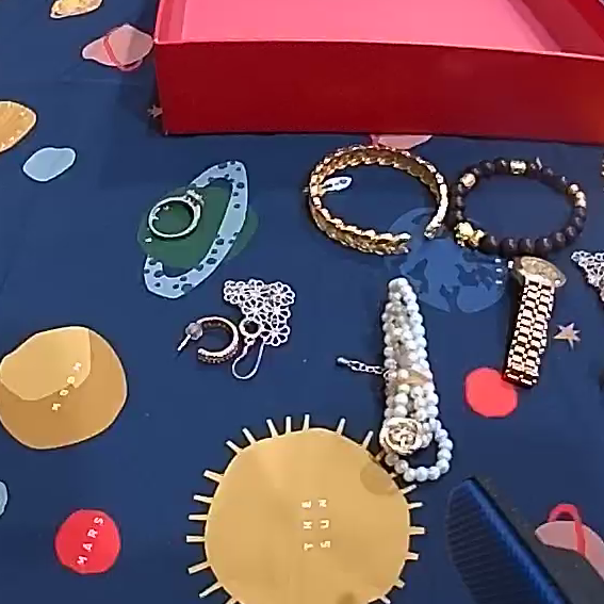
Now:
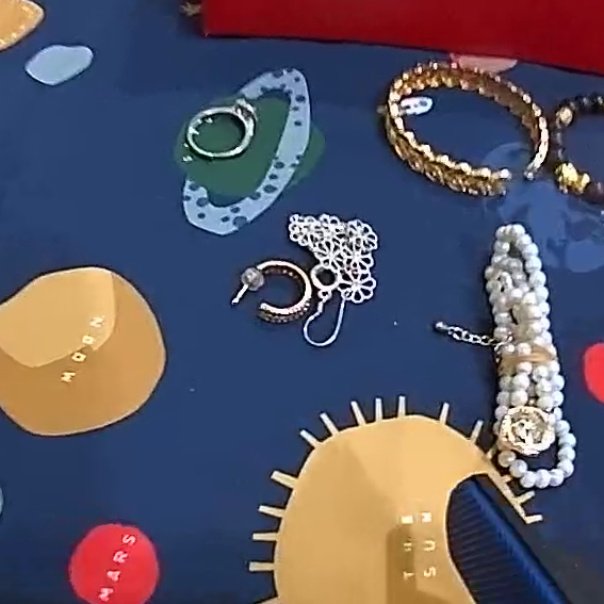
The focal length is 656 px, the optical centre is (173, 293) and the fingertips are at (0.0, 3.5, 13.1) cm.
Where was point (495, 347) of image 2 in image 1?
[384, 374]
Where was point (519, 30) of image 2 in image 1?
[433, 109]
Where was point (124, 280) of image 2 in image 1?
[97, 335]
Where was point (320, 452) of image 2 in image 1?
[241, 456]
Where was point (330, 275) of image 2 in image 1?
[254, 325]
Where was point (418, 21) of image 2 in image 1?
[344, 110]
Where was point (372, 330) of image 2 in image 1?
[285, 366]
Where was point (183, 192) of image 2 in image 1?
[144, 266]
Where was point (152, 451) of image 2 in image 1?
[118, 458]
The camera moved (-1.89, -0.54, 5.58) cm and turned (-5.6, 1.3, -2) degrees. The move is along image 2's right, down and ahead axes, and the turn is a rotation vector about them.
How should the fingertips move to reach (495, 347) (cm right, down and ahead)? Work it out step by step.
In image 1: (384, 374)
Lens distortion: too large to triangulate
Depth by eye ~ 15.6 cm
Right of the camera ~ 8.4 cm
Down from the camera ~ 1.4 cm
Offset = (right, down, depth) - fingertips = (8.4, 1.4, 15.6) - (0.0, 3.5, 13.1) = (8.4, -2.1, 2.5) cm
If I closed now, would that point be between the fingertips? no
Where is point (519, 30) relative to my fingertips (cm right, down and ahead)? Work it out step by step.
In image 1: (433, 109)
Lens distortion: too large to triangulate
Depth by eye ~ 20.9 cm
Right of the camera ~ 13.1 cm
Down from the camera ~ -10.0 cm
Offset = (right, down, depth) - fingertips = (13.1, -10.0, 20.9) - (0.0, 3.5, 13.1) = (13.1, -13.5, 7.8) cm
If I closed now, would that point be between the fingertips? no
